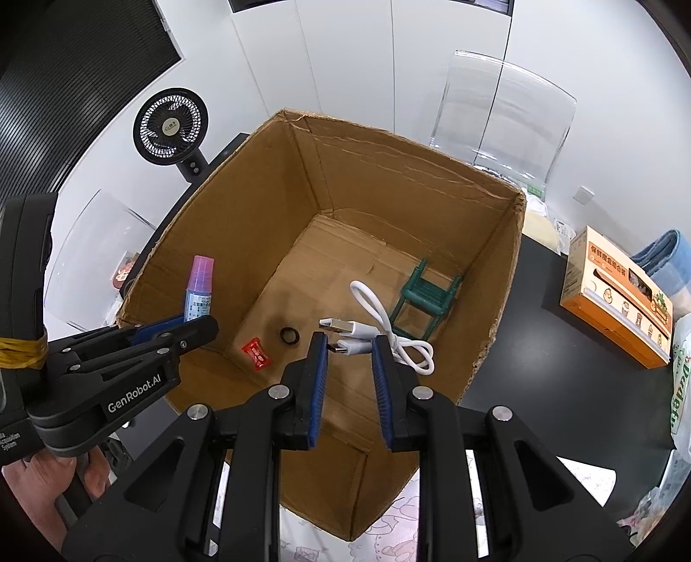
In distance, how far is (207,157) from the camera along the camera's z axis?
4.244 feet

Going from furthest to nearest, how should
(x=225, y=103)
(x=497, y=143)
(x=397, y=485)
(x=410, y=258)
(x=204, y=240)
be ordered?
(x=225, y=103) → (x=497, y=143) → (x=410, y=258) → (x=204, y=240) → (x=397, y=485)

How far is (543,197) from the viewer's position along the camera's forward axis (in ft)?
2.444

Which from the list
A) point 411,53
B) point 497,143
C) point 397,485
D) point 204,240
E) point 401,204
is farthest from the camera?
point 497,143

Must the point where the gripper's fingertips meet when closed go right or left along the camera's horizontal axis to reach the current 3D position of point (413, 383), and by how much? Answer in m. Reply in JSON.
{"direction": "right", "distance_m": 0.022}

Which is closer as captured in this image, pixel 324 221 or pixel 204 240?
pixel 204 240

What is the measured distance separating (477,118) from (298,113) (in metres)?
0.982

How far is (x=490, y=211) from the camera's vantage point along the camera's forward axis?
0.231 meters

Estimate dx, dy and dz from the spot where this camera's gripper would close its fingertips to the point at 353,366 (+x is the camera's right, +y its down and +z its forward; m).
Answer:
(0.007, 0.089, 0.217)

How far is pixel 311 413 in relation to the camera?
0.234 ft

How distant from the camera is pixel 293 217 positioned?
39.4 centimetres

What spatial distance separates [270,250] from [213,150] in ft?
4.411

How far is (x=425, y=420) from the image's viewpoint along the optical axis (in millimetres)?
67

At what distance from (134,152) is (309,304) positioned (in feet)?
3.785

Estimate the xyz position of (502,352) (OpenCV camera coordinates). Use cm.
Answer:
(23.2, 11.7, 33.8)

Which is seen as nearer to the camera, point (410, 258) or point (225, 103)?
point (410, 258)

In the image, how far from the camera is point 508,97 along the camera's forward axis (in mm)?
703

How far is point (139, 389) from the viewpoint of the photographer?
0.250 feet

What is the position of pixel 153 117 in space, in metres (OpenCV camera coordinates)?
(-0.538, -0.436, 0.497)

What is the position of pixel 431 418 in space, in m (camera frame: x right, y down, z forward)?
(0.024, 0.041, 0.065)

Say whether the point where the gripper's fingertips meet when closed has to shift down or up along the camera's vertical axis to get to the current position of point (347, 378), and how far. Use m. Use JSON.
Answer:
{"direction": "down", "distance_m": 0.105}

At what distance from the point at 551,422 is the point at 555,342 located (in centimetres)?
13.4

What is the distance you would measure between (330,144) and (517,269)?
0.353 m

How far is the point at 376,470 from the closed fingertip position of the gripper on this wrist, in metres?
0.159

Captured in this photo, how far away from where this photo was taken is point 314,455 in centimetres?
22.1

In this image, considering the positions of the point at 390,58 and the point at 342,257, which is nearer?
the point at 342,257

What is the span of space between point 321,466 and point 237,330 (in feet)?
0.826
